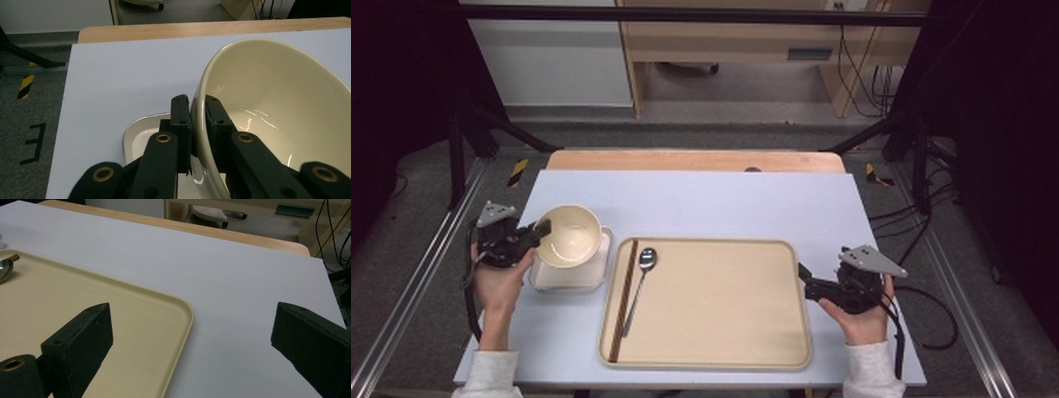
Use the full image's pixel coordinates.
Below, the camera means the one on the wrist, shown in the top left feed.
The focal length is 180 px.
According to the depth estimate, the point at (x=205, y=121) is 3.4 inches from the camera.
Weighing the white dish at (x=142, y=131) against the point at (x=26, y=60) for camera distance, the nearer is the white dish at (x=142, y=131).
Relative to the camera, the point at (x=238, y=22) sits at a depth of 18.6 inches.
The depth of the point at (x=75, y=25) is 48.0 inches.
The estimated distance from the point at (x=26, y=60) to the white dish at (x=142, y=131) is 49.0 inches.
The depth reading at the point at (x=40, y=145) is 32.9 inches.
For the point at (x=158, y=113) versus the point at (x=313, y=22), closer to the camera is the point at (x=158, y=113).
